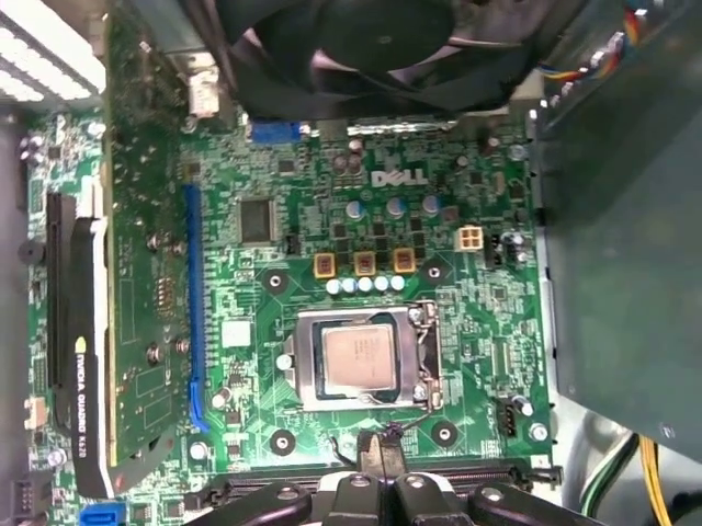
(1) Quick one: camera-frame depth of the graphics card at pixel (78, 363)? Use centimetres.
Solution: 13.4 cm.
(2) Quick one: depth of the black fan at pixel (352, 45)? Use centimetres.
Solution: 11.5 cm.
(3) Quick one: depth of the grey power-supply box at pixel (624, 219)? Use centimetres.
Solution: 15.2 cm.
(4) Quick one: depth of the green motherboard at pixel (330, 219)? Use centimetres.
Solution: 20.8 cm.
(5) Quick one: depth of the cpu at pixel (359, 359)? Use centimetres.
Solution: 19.7 cm.
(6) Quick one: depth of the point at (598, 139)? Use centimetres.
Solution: 16.5 cm.
